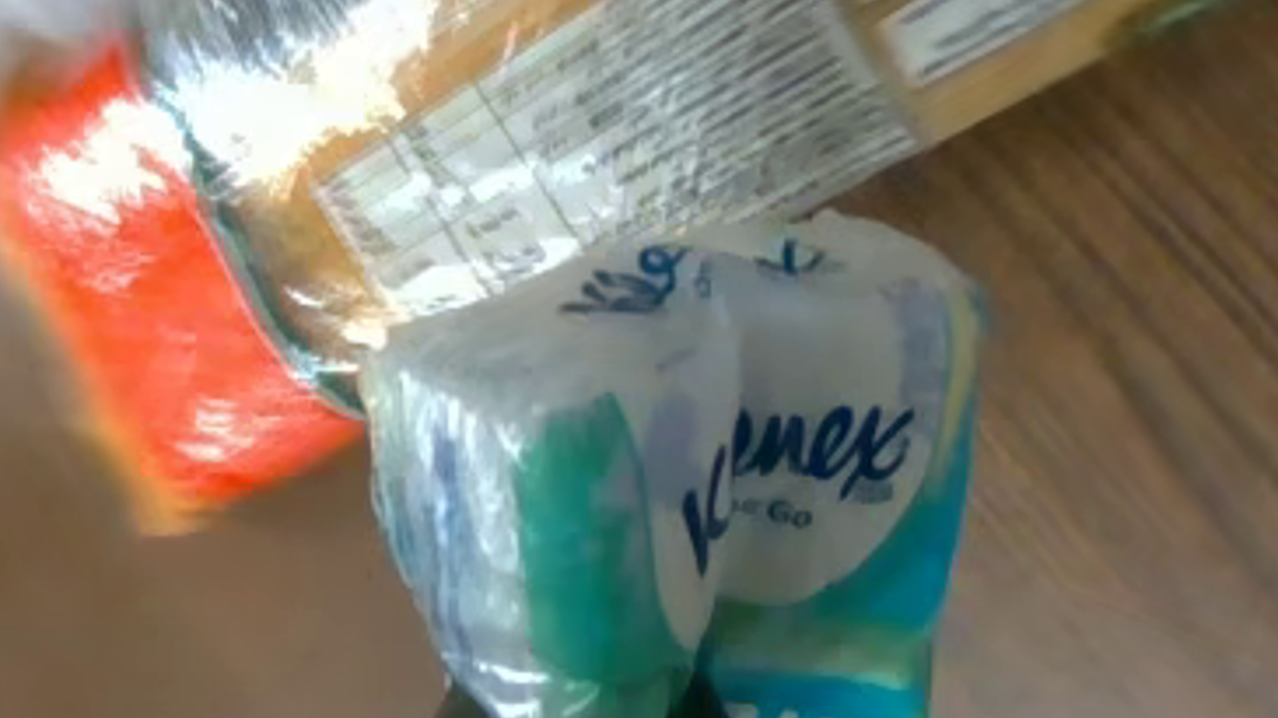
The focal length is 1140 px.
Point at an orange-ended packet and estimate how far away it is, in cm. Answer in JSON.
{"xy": [71, 176], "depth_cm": 19.3}
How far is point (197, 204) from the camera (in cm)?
18.3
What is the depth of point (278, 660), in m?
0.24
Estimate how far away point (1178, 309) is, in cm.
17.1
